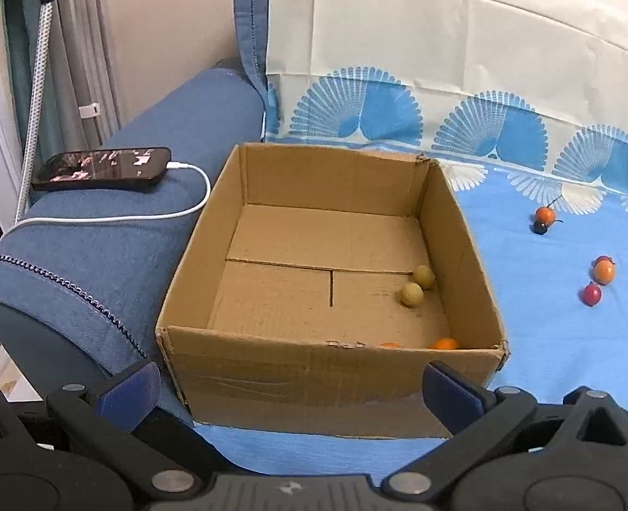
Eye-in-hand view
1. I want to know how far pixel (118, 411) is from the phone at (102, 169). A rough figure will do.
About 37 cm, straight-line.
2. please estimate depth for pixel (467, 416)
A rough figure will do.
The camera is 10 cm from pixel (467, 416).
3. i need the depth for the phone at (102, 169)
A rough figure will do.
That's 39 cm.
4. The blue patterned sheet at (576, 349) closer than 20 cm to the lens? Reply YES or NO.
NO.
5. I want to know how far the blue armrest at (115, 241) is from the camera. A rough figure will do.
The depth is 34 cm.
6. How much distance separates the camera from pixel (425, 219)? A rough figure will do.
Looks like 57 cm.
